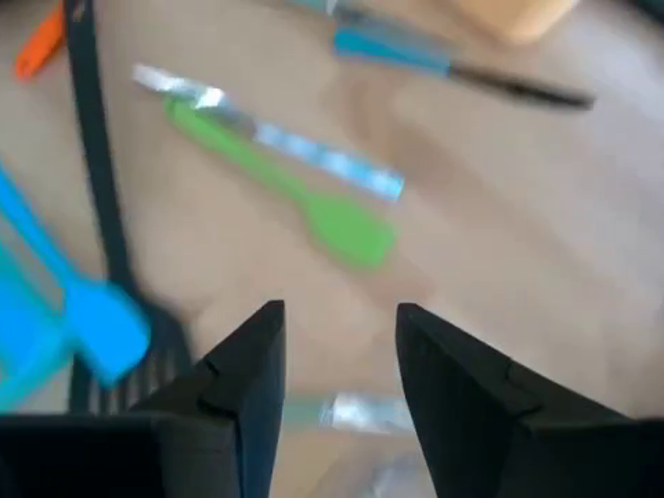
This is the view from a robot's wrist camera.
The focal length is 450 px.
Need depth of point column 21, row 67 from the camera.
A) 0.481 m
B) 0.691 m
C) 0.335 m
C)
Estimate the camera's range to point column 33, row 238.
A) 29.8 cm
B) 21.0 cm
A)
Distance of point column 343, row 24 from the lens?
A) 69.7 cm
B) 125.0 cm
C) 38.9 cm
C)
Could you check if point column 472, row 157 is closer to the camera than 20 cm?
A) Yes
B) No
B)
